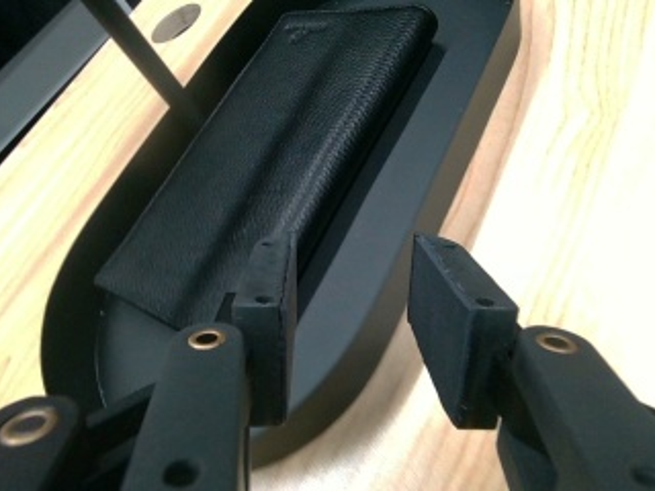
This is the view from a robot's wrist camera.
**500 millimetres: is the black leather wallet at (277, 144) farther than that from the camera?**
no

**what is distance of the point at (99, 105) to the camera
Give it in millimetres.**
343 millimetres.

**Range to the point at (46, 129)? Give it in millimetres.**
Its depth is about 355 millimetres.

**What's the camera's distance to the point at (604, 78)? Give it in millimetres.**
Maybe 185 millimetres.

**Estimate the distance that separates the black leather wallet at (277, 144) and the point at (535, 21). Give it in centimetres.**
Somewhere around 13.8 centimetres.

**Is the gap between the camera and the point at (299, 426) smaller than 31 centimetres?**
yes

